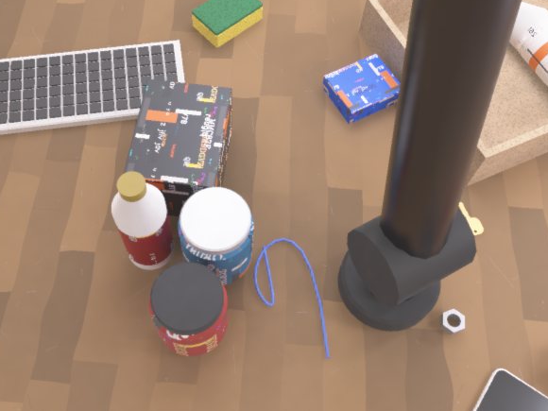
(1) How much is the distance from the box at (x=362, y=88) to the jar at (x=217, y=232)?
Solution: roughly 34.2 cm
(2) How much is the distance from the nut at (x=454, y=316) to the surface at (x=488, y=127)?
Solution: roughly 29.5 cm
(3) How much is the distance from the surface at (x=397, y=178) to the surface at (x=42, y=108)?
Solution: roughly 54.8 cm
